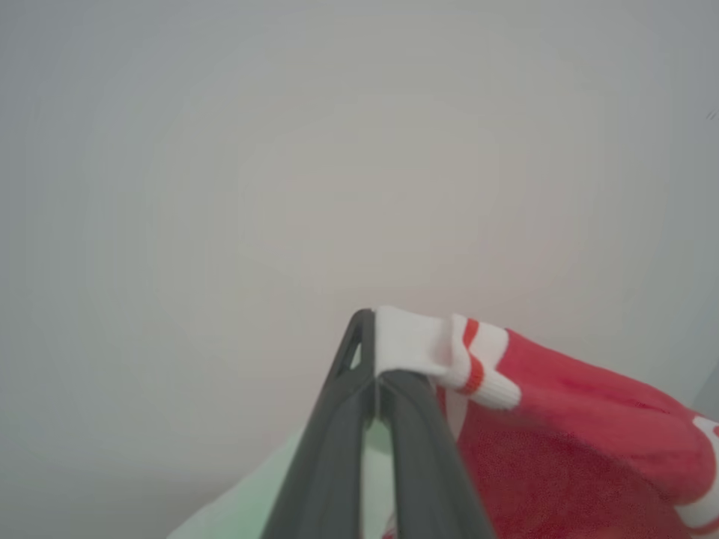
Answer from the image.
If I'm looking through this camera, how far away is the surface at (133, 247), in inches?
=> I'd say 10.0 inches.
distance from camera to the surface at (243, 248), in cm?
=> The camera is 27.4 centimetres from the surface at (243, 248).
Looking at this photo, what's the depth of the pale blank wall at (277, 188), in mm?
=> I'd say 276 millimetres.
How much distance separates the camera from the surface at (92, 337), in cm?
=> It's about 25.8 centimetres away.
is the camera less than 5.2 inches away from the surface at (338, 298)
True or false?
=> false
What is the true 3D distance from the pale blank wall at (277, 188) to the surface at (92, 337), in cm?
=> Close to 16.5 centimetres.
